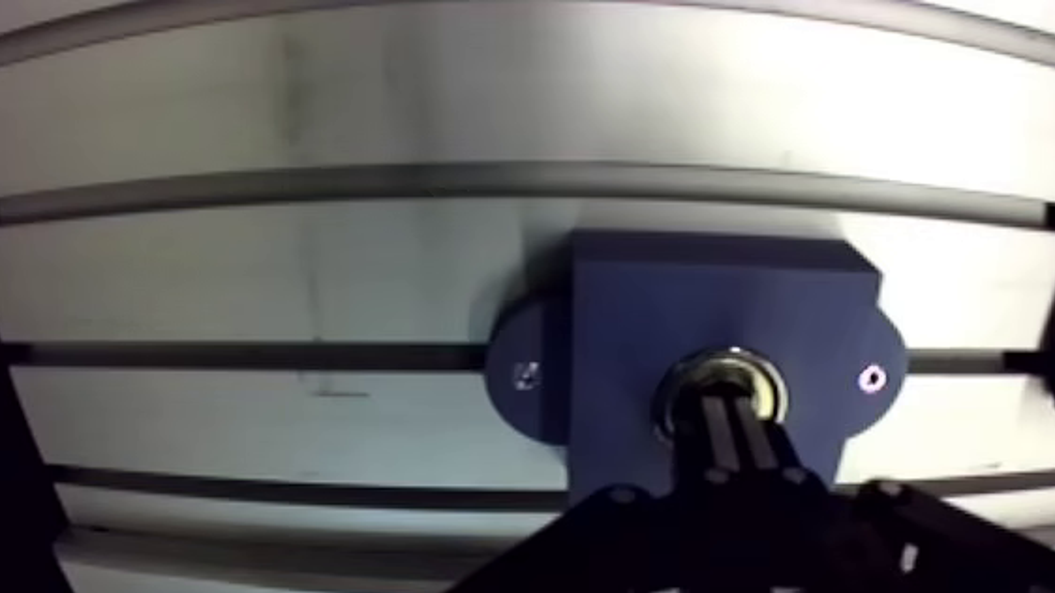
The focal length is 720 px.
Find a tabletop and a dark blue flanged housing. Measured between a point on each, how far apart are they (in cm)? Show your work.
Tabletop: pixel (271, 244), depth ~ 17.8 cm
Dark blue flanged housing: pixel (637, 310), depth ~ 16.5 cm
Difference across the image ~ 9.8 cm
Depth difference = 17.8 - 16.5 = 1.3 cm
Total distance = sqrt(difference across the image**2 + depth difference**2) = sqrt(9.8**2 + 1.3**2) = 9.9 cm
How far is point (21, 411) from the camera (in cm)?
19.6
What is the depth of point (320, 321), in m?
0.19
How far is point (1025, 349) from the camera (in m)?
0.21
